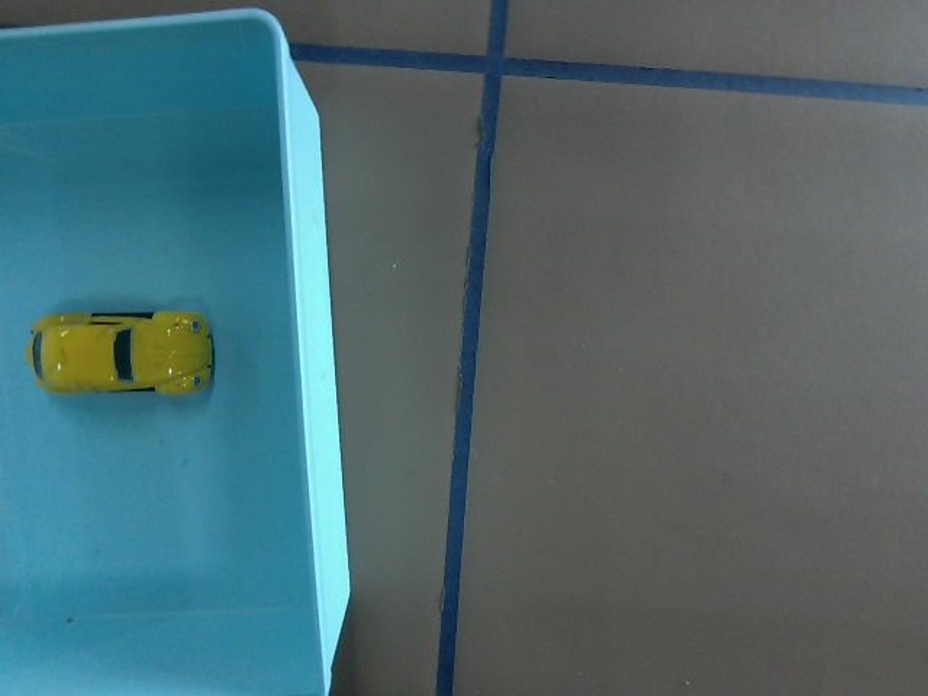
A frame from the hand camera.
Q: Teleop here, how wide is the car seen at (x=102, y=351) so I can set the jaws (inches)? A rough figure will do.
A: Looks like 2 inches.
